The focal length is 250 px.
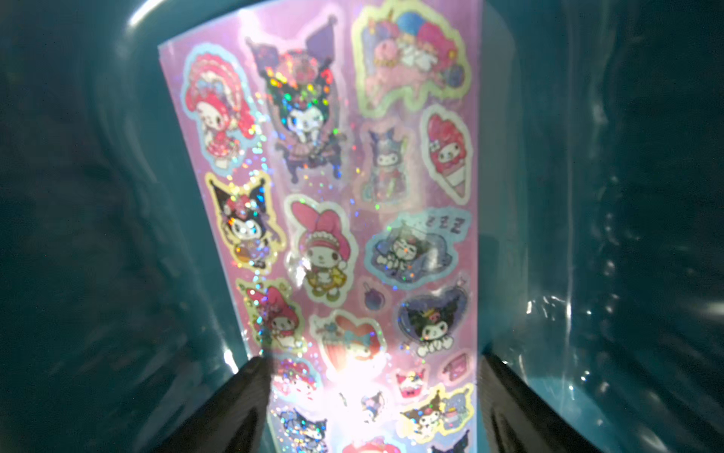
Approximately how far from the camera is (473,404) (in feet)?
0.333

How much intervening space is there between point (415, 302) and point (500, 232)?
35 millimetres

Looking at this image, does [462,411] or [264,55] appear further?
[462,411]

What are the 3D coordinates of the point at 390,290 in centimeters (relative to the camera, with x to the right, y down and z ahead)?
(0.8, 2.1, 8.7)

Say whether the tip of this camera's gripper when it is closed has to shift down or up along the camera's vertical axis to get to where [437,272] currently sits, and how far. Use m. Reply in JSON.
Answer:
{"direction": "up", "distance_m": 0.036}

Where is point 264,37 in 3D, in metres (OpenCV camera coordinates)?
(-0.026, -0.043, 0.063)

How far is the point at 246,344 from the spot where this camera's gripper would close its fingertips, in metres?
0.047

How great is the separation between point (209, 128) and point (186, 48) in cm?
1.9

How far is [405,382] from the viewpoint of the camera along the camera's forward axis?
0.097 m

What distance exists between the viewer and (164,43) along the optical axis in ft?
0.218

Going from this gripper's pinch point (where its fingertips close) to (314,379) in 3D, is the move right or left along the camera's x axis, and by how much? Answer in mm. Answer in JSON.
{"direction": "left", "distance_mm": 21}

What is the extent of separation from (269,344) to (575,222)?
0.109m

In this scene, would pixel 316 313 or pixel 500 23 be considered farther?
pixel 316 313

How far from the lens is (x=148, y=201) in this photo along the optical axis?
0.078 m

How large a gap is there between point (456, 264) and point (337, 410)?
0.232ft

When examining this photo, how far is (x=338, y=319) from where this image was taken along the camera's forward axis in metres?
0.089

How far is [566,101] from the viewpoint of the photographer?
0.223 feet

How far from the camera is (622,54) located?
0.198ft

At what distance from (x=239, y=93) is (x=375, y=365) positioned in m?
0.093

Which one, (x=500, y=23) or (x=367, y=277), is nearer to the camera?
(x=500, y=23)

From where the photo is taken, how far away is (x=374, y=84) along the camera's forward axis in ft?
0.217

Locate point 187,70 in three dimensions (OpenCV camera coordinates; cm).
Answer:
(-4.8, -3.8, 6.8)

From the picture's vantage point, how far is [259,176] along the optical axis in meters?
0.074

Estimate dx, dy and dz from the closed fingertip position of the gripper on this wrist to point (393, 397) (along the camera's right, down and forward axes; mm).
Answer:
(9, 12, 4)

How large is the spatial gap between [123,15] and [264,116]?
0.039 meters
